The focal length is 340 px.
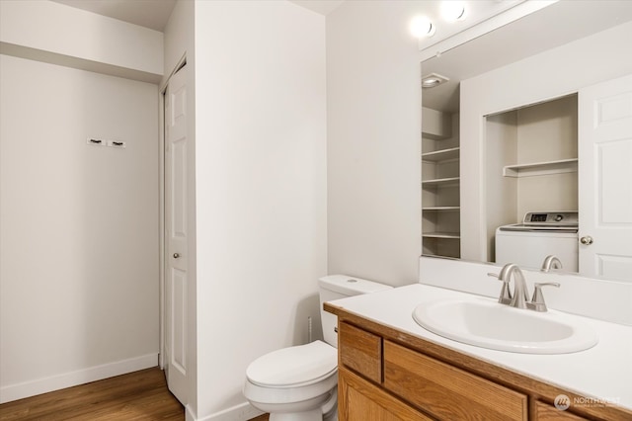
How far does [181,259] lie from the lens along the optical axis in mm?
2029

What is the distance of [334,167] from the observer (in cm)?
223

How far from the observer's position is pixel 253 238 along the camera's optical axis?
1.96m

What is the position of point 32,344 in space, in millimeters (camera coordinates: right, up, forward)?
(-1841, -868, 2195)

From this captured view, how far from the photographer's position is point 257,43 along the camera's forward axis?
198cm

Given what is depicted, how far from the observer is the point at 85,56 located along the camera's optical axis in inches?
86.4

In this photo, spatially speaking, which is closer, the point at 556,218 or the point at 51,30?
the point at 556,218

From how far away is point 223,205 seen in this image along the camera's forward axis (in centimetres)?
185

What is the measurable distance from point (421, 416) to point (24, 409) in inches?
93.9

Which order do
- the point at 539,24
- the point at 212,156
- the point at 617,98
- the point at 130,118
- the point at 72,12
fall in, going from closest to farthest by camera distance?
1. the point at 617,98
2. the point at 539,24
3. the point at 212,156
4. the point at 72,12
5. the point at 130,118

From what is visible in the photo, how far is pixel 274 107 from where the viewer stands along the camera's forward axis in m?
2.06

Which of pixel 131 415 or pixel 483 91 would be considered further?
pixel 131 415

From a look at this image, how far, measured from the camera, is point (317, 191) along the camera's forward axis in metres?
2.26

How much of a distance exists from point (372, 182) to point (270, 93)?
2.69ft

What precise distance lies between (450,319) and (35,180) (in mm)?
2605

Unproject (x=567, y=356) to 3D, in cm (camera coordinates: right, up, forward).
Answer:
(60, -35, 80)

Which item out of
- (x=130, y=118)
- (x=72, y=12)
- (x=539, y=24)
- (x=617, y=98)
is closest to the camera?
(x=617, y=98)

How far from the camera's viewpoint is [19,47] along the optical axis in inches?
80.4

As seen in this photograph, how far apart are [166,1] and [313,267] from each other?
1903 mm

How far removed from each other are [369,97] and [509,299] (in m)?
1.28

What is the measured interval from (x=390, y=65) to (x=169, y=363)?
7.47ft

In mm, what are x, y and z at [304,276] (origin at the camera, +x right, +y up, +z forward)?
(-74, -425, 2191)

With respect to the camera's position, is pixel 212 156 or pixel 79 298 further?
pixel 79 298
